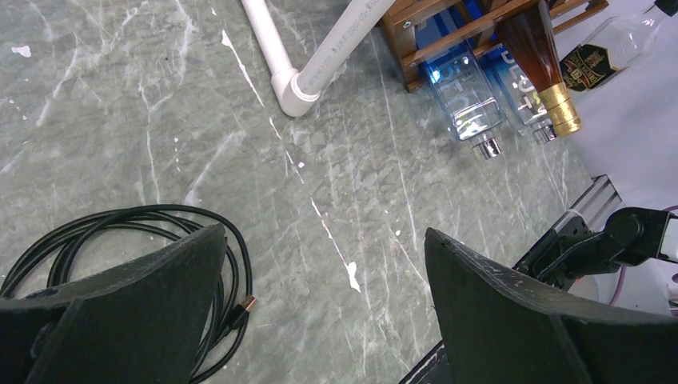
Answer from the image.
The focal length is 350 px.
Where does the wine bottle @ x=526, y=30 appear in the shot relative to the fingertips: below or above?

above

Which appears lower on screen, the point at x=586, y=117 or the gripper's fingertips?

the gripper's fingertips

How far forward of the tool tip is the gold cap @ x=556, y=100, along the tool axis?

11 in

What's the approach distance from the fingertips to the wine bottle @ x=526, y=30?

13 in

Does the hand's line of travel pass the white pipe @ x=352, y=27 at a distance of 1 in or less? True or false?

true

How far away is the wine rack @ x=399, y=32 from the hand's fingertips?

9 in

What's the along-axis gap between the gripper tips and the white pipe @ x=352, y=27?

8 in

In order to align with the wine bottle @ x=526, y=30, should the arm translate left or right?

right

